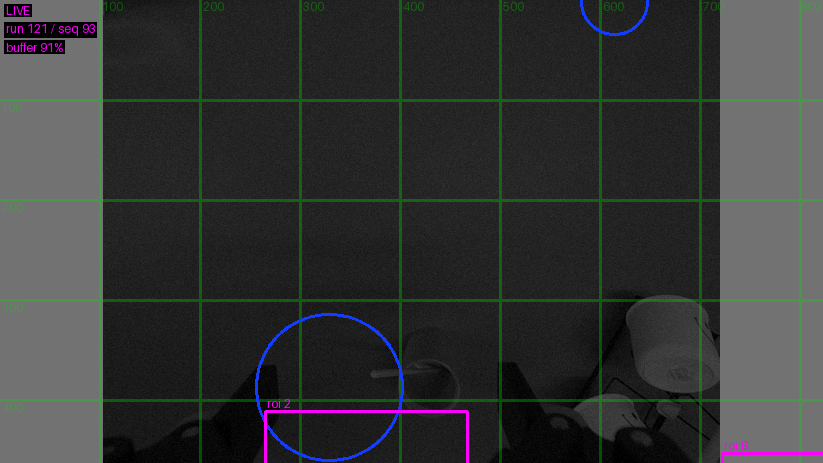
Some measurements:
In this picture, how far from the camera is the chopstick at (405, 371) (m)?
0.478 meters
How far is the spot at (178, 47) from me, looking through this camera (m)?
0.572 meters
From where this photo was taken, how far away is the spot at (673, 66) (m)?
0.544 meters
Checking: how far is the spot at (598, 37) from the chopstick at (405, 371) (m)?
0.552 meters
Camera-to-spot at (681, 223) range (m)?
0.562 meters
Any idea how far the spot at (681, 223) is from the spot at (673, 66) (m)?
0.233 meters
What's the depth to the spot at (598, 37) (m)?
0.547 meters
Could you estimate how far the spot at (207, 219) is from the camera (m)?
0.609 meters
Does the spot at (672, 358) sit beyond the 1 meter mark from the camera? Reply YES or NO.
NO
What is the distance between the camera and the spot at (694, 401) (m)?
0.579 meters
